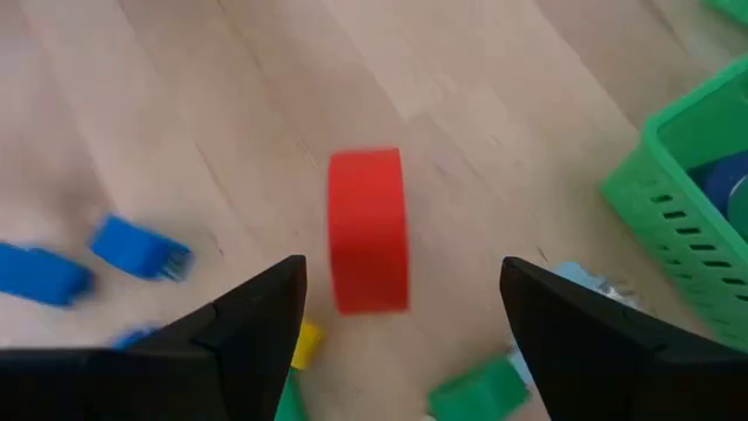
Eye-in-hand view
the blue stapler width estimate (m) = 0.019
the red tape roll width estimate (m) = 0.024
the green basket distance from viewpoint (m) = 0.118
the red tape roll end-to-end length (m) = 0.056
